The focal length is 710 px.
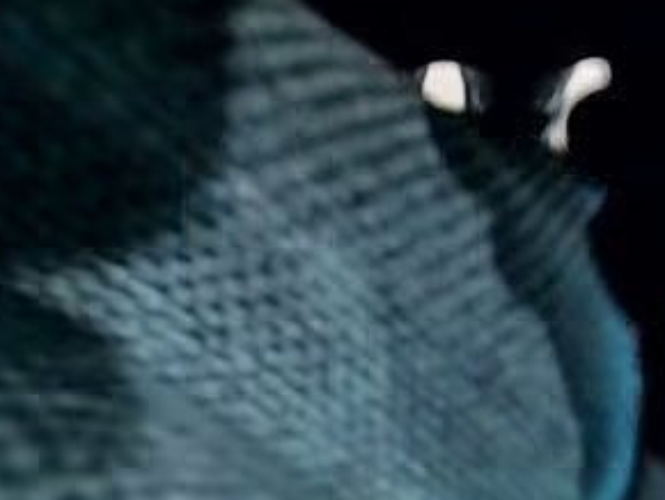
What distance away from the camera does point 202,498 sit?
0.066m

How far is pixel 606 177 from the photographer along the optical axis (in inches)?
2.77

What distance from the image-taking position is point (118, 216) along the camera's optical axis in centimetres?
8.8

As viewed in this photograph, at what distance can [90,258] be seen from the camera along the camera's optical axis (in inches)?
3.46

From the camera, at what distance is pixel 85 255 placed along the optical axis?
3.45 inches

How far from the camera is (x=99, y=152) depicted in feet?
0.285

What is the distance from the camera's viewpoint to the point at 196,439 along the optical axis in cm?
7.6

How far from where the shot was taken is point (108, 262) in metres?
0.088

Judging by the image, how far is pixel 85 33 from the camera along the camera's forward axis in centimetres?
8.5

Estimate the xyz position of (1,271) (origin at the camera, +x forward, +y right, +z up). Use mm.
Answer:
(83, -33, -3)
